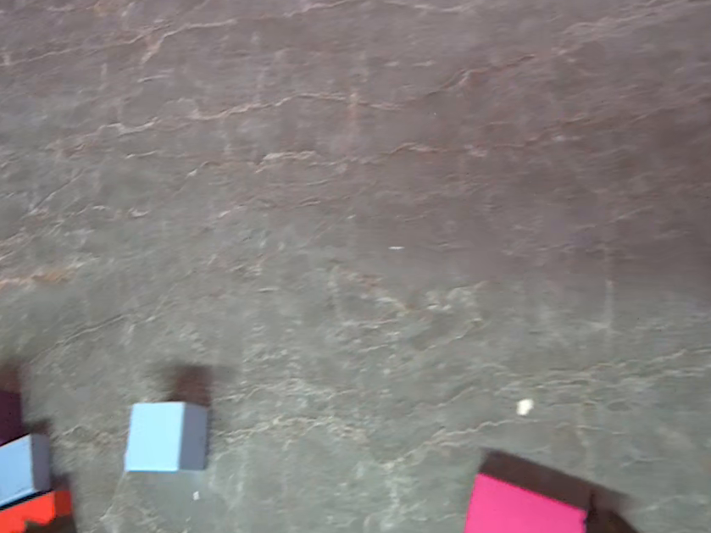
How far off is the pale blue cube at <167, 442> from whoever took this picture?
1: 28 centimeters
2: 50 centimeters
1

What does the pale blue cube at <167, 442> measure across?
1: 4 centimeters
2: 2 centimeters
1

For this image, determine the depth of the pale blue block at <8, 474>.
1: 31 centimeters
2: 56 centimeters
1

